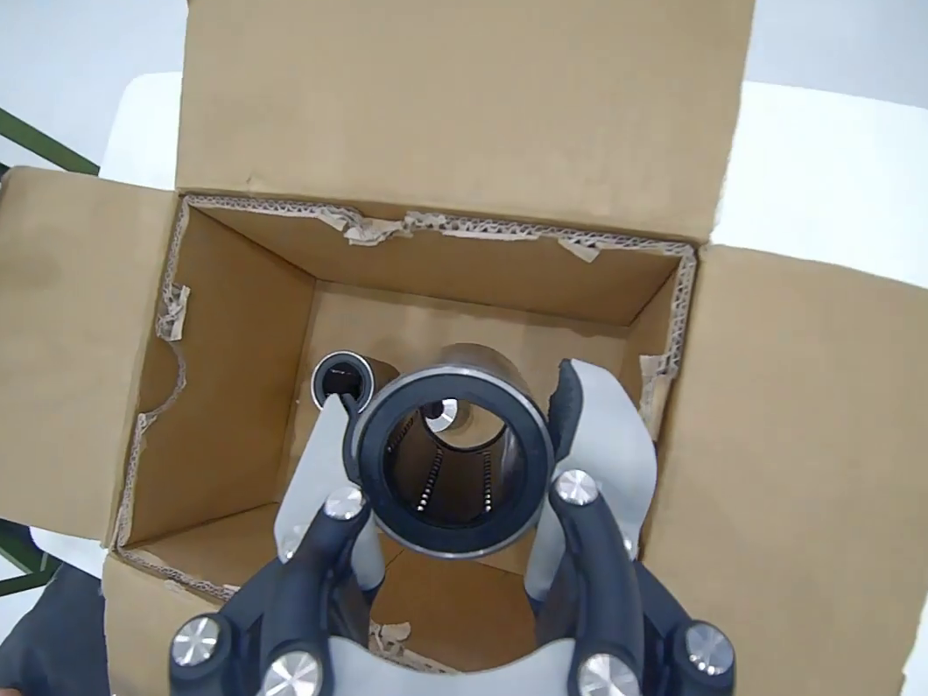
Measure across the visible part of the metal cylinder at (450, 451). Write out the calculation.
Physical size: about 4.7 cm
Endpoints: (402, 375), (509, 544)
Size in pixels = sqrt((509 - 402)^2 + (544 - 375)^2) = 200 px
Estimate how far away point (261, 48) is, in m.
0.215
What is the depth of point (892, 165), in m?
0.297
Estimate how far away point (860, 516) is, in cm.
16.6
